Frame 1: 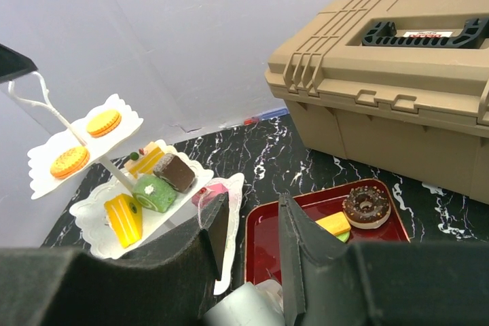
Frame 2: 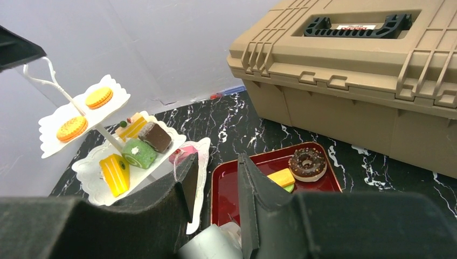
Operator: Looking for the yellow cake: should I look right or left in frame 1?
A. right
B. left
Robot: B
